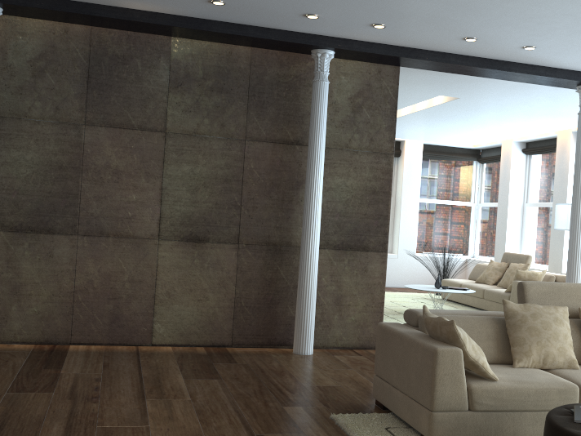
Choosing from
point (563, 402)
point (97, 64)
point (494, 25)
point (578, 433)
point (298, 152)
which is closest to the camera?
point (578, 433)

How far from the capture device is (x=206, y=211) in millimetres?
6934

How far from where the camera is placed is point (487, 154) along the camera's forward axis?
15.0 metres

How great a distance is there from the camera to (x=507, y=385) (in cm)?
431

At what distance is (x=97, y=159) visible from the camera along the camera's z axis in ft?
22.0

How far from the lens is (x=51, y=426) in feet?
13.9

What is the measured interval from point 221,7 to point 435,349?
3445 mm

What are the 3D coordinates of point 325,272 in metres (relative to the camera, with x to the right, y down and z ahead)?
(0.36, 0.54, 7.21)

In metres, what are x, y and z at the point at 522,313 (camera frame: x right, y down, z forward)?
(1.60, 0.66, 4.92)

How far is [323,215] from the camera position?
7.20 metres

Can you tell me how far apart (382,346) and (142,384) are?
1.79m

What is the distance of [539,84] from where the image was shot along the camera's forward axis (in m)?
7.67

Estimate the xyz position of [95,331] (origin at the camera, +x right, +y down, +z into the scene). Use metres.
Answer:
(-1.78, 1.04, 6.72)

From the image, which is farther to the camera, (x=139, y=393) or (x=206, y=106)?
(x=206, y=106)

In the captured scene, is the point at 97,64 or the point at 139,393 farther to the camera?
the point at 97,64

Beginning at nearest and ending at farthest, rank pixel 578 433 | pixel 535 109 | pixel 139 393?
1. pixel 578 433
2. pixel 139 393
3. pixel 535 109

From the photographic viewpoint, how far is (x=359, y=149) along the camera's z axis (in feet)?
23.9

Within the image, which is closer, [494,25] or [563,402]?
[563,402]

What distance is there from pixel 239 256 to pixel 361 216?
129cm

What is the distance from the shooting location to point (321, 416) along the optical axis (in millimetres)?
4741

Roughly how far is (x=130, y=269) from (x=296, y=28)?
268 centimetres

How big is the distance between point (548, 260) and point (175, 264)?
808cm

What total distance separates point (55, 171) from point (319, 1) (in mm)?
2825
